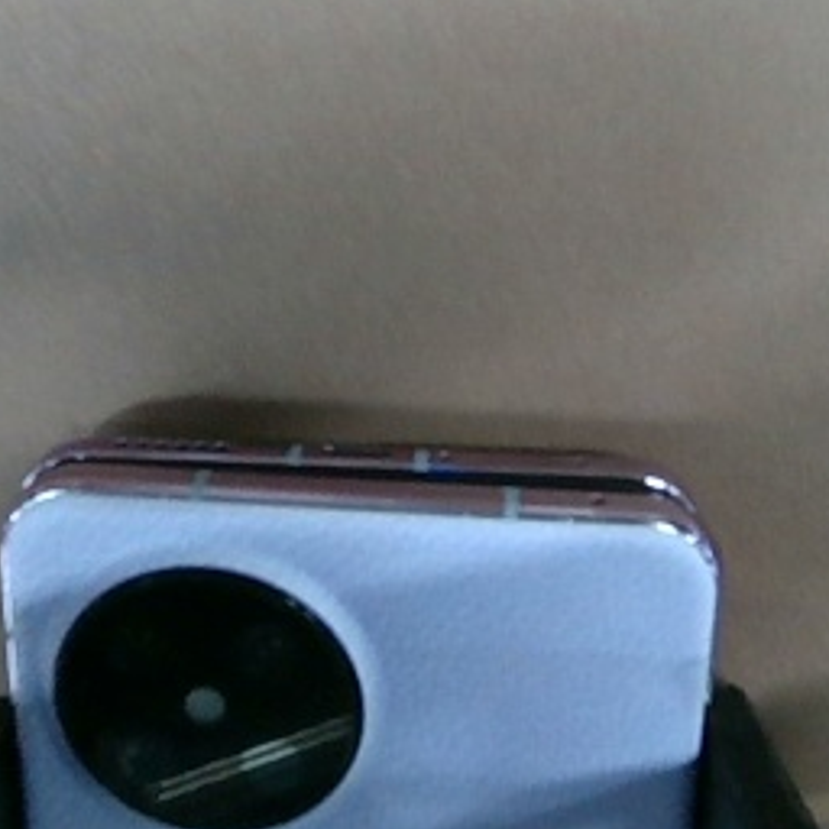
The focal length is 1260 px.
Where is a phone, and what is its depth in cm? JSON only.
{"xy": [361, 701], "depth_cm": 12.9}
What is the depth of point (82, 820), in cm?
13.5
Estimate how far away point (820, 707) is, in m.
0.145
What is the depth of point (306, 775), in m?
0.131
